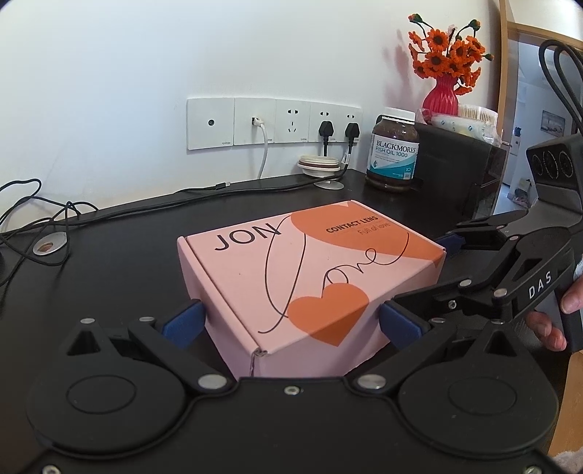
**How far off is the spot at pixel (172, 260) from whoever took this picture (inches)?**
Its depth is about 10.1 in.

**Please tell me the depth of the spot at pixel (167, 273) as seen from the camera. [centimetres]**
Its depth is about 23.6 cm.

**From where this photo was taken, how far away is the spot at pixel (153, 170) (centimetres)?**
Looks like 40.0 cm.

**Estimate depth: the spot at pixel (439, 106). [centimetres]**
About 59.0 cm.

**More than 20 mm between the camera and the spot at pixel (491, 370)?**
Yes.

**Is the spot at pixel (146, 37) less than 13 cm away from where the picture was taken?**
No.

